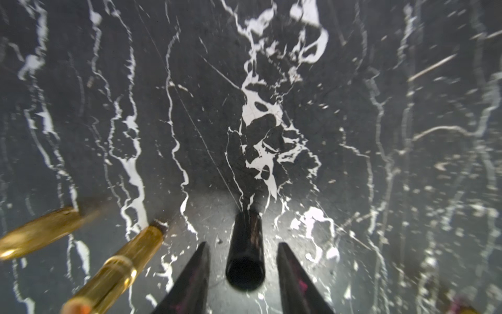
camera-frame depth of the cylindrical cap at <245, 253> roughly 8.8 cm
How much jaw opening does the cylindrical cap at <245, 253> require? roughly 1.9 cm
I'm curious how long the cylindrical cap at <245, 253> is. roughly 4.9 cm
